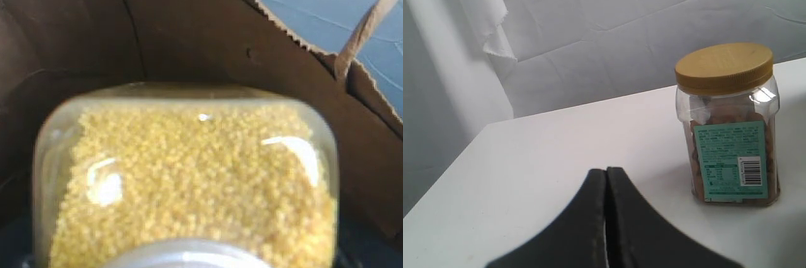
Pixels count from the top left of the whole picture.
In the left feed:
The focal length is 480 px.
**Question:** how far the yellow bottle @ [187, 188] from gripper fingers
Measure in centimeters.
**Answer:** 4.6 cm

